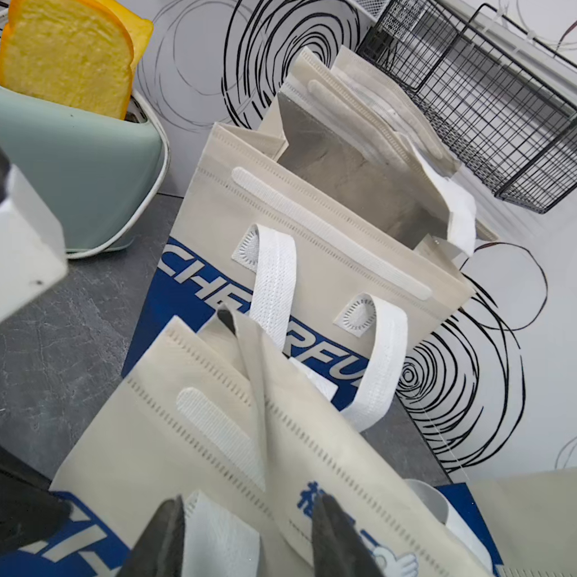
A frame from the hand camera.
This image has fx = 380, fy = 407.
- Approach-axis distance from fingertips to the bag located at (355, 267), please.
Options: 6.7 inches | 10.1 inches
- 6.7 inches
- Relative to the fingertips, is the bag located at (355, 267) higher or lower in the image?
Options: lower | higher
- higher
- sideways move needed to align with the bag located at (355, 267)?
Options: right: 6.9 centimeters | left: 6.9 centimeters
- right: 6.9 centimeters
